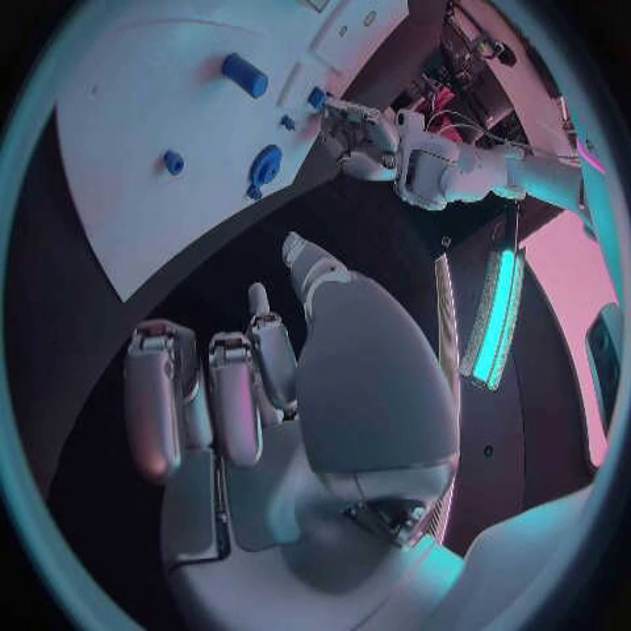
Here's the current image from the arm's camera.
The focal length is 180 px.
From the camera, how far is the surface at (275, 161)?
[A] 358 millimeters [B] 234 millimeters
B

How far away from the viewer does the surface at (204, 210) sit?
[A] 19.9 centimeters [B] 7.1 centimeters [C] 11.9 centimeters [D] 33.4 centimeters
A

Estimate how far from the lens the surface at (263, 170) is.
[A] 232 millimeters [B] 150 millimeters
A

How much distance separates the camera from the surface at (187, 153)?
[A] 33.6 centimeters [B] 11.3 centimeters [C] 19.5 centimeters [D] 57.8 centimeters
B

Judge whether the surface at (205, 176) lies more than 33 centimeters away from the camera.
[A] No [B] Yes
A

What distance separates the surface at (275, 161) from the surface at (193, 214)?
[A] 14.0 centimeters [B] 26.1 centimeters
A

